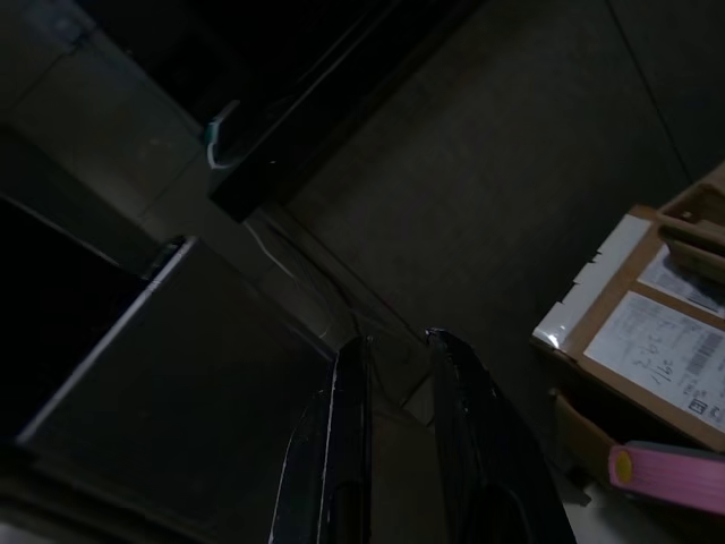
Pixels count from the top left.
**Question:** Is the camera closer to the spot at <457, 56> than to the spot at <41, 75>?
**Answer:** yes

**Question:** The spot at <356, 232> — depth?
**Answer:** 500 mm

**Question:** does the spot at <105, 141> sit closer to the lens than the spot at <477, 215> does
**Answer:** no

